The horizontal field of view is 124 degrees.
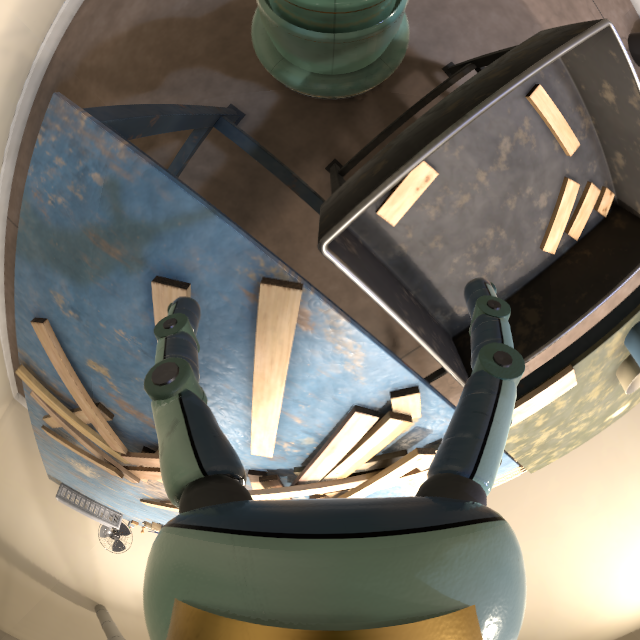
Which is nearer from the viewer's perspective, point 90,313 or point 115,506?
point 90,313

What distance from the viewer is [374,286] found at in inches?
18.00

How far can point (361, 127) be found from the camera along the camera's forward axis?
2.862 ft

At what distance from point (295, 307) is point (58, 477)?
251.2 centimetres

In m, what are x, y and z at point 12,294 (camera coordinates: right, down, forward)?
(-2.275, -0.189, 1.318)

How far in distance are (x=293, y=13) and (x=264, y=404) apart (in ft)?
2.315

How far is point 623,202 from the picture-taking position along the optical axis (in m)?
0.421

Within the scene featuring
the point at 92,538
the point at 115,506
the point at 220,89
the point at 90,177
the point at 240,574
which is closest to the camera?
the point at 240,574

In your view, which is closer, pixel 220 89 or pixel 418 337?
pixel 418 337

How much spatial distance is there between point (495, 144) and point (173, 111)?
2.131 ft

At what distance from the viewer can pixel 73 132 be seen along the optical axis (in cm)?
21.7

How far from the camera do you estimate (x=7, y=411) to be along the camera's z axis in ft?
6.517

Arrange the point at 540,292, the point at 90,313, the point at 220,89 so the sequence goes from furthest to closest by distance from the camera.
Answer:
1. the point at 220,89
2. the point at 540,292
3. the point at 90,313

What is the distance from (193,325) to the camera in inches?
3.36

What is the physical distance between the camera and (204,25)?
1.985 feet

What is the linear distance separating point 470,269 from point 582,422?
24.78 inches

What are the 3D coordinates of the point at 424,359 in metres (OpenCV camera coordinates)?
(0.579, 0.219, 1.553)

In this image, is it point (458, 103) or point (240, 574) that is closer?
point (240, 574)

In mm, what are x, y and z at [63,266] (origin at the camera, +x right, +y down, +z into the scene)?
(-401, -84, 333)

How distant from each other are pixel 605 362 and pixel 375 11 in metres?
0.858

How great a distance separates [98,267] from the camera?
1.104ft

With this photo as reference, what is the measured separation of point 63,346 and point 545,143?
3.576ft

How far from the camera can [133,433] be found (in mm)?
635
